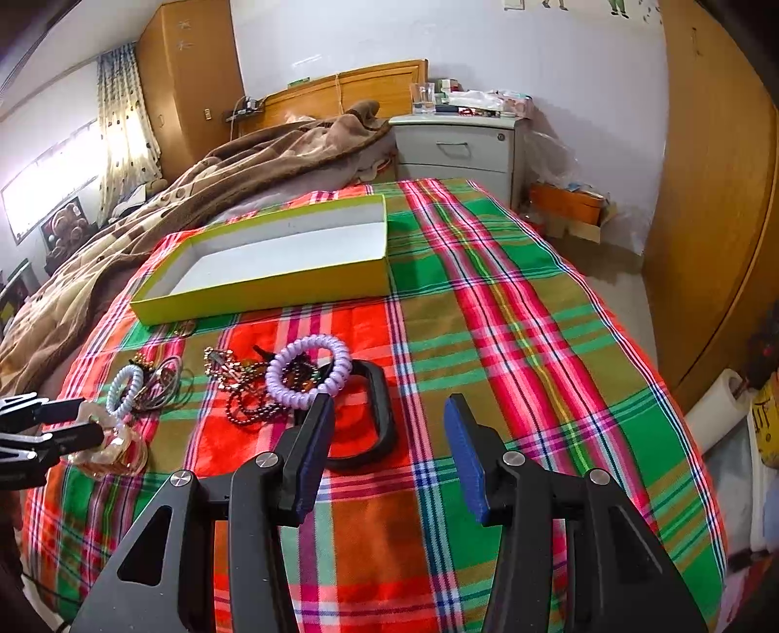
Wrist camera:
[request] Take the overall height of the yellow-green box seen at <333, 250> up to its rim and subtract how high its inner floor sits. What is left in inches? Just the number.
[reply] 1.2
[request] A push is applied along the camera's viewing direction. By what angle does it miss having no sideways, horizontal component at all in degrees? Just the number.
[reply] 48
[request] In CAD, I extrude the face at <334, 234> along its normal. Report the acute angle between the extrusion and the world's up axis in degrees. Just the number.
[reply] 1
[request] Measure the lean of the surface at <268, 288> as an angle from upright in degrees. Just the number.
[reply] 1
